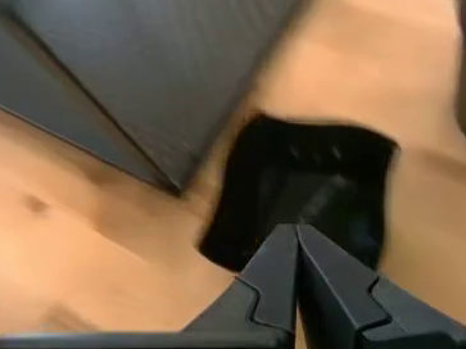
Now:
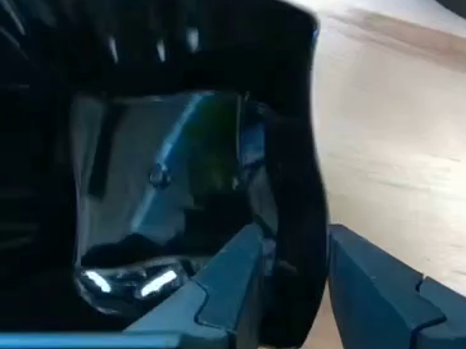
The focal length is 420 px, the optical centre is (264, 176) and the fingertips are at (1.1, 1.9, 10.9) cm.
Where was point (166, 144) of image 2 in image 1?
[310, 202]
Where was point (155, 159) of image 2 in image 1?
[303, 209]
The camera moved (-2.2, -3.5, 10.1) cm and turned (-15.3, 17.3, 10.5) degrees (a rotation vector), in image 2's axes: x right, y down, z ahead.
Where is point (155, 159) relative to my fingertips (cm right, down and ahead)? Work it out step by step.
Match in image 1: (303, 209)
Lens distortion: small
Corrected for the turn = (303, 209) rotated by (15.3, -17.3, -10.5) degrees = (169, 99)
Disparity in y = 99 − 159 = -60 px
Pixels from centre = 99 − 176 = -77 px
Depth = (focal length × move down − pixels from centre × move ahead) / disparity = (420 × (-3.5) − (-77) × 10.1) / (-60) = (-1470 − (-777.7)) / (-60) = -692.3 / (-60) = 11.5 cm
Right of the camera = (x − centre x) × depth / focal length = (155 − 264) × 11.5 / 420 = -3.0 cm
Down from the camera = (y − centre y) × depth / focal length = (159 − 176) × 11.5 / 420 = -0.5 cm
From the fingertips = (right, down, depth) − fingertips = (-3.0, -0.5, 11.5) − (1.1, 1.9, 10.9) = (-4.1, -2.4, 0.6) cm
Between the fingers? no
